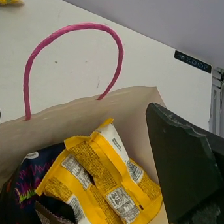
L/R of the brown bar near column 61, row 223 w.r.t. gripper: Left.
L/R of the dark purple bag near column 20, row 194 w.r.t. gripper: Left.
